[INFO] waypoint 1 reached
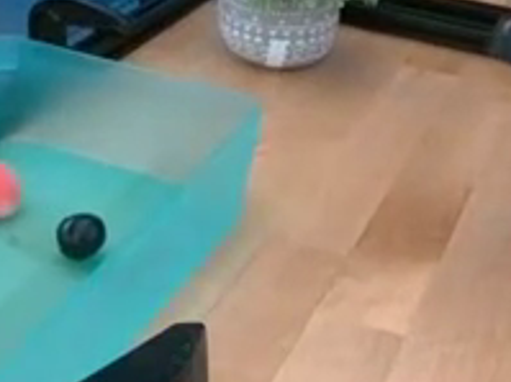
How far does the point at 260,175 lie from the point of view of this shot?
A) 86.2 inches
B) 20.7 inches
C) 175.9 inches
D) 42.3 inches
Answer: B)
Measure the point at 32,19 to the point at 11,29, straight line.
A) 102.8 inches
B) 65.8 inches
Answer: A)
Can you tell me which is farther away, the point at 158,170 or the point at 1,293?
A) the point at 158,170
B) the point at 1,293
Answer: A)
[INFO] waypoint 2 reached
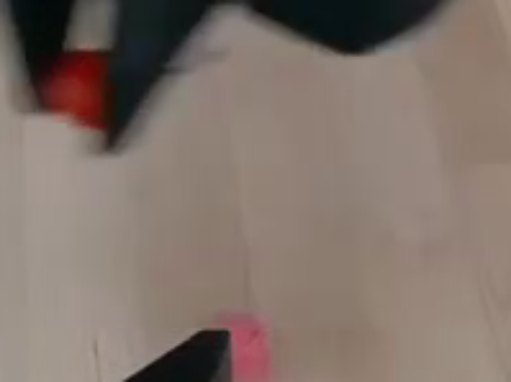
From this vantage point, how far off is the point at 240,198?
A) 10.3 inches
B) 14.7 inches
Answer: B)
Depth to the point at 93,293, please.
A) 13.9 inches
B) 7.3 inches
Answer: A)
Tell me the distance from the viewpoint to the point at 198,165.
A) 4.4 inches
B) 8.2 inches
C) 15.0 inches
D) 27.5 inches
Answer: C)
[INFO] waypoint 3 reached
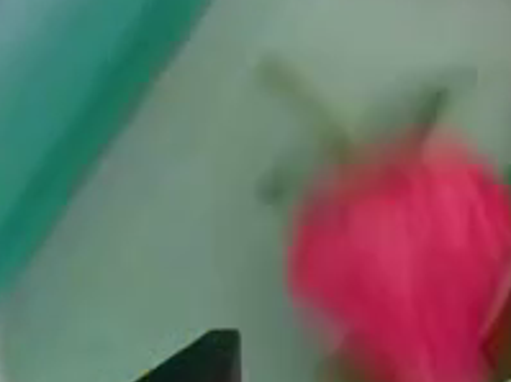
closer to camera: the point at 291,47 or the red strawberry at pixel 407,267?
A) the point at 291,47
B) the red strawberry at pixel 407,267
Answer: B)
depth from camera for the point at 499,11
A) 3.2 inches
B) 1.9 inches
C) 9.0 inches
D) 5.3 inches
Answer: D)
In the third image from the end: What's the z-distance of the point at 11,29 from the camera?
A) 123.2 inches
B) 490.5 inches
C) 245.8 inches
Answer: A)
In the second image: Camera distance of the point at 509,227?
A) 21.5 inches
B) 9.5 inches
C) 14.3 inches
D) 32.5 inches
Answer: C)
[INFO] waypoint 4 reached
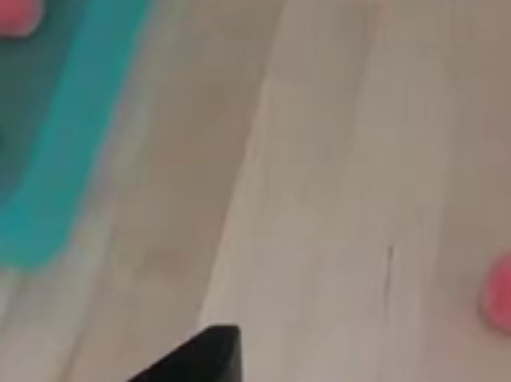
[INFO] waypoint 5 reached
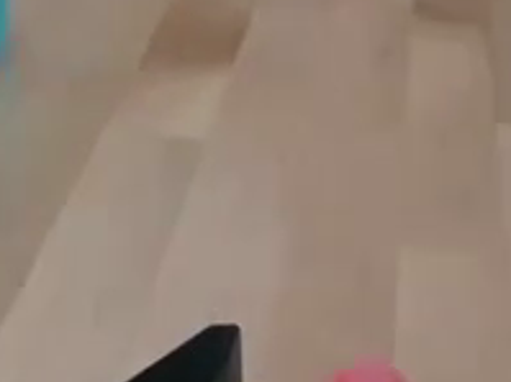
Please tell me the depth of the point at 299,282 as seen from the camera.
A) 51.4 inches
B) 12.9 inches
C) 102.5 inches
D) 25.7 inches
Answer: B)
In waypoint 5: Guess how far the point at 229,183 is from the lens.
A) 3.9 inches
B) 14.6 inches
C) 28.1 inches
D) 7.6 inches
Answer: B)
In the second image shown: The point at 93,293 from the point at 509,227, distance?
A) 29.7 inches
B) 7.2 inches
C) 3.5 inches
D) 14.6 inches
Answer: B)
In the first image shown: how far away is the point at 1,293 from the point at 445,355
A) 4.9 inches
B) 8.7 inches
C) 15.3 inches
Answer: B)
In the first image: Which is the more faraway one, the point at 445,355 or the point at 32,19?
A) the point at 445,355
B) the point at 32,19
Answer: B)
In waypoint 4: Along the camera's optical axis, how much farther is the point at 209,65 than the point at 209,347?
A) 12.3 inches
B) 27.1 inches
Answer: A)
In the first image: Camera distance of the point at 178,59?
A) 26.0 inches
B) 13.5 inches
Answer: A)
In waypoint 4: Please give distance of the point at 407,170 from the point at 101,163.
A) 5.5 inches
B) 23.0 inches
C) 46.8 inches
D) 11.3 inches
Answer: A)
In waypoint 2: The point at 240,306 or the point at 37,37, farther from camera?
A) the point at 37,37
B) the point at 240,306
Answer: B)
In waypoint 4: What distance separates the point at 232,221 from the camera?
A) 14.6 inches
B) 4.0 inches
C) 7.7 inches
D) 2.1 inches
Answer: A)
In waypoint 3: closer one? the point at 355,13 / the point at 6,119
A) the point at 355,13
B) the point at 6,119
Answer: B)
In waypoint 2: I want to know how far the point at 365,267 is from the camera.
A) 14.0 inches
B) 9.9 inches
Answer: A)
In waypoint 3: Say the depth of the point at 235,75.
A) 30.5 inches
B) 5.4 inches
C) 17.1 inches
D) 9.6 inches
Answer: B)
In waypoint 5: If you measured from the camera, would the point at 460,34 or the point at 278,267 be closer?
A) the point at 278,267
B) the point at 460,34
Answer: A)
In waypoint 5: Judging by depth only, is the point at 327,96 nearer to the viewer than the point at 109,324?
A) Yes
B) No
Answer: B)
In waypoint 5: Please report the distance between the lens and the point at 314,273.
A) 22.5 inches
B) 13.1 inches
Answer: B)
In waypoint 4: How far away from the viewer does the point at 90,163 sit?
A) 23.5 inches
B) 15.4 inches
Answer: B)
